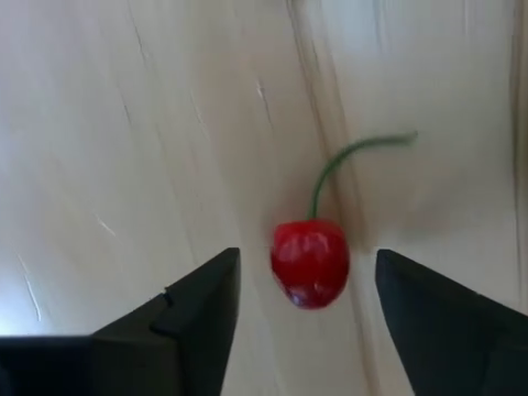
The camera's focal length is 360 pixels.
Question: What's the depth of the red cherry near (309, 249) in this frame?
Answer: The depth of the red cherry near (309, 249) is 100 mm.

Question: How about the red cherry near (309, 249), does it exceed 55 mm across? Write 1 for yes and 0 for no.
Answer: 0

